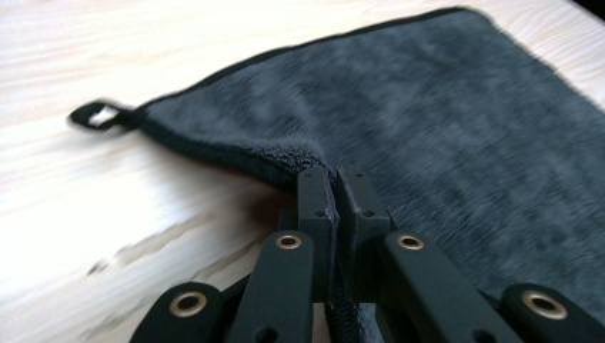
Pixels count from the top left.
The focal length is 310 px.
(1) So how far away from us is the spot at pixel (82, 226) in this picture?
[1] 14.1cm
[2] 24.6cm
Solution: 1
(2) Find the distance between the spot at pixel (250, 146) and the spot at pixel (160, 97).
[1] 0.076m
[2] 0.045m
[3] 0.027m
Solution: 1
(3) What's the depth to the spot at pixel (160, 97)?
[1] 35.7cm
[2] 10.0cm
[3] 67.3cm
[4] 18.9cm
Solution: 4
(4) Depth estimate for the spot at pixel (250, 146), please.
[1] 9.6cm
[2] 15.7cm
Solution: 2
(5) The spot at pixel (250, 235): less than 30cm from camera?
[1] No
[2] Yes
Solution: 2
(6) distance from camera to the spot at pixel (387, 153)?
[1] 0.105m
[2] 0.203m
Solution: 2
